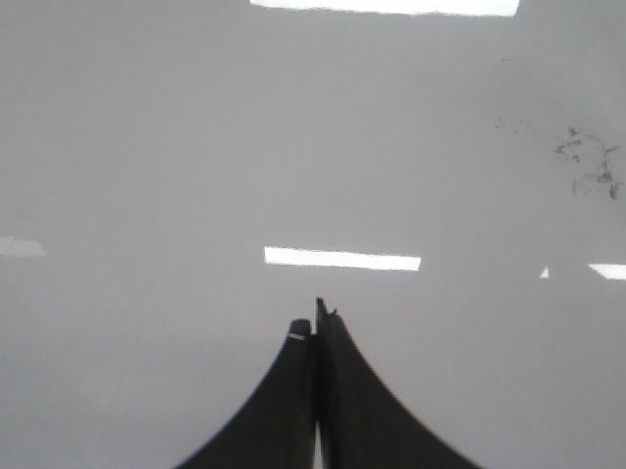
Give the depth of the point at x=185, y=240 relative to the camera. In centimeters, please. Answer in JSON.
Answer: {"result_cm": 37.9}
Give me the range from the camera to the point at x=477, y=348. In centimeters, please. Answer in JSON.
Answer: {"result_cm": 36.9}
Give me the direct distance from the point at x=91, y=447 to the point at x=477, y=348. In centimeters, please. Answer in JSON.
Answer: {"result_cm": 29.7}
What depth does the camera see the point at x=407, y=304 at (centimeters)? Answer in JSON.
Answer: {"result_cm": 37.4}
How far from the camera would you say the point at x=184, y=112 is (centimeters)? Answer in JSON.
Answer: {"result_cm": 39.4}
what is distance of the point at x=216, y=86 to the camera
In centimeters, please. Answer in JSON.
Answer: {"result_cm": 39.8}
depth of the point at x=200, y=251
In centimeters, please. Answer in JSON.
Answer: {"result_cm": 37.8}
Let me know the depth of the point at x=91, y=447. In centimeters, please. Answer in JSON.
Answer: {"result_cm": 35.6}
